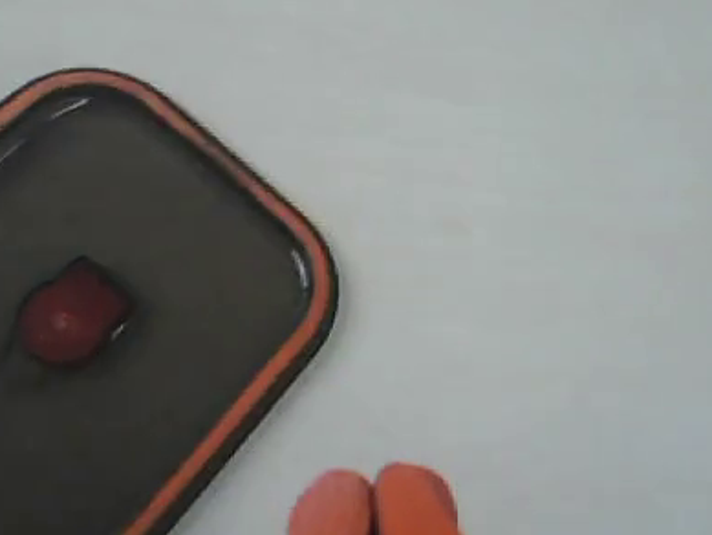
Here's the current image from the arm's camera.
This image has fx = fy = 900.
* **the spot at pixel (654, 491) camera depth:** 37cm
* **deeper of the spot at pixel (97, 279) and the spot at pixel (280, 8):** the spot at pixel (280, 8)
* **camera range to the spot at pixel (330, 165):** 39cm
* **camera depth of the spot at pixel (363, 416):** 35cm
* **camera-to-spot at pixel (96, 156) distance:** 36cm
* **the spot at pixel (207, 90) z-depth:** 39cm
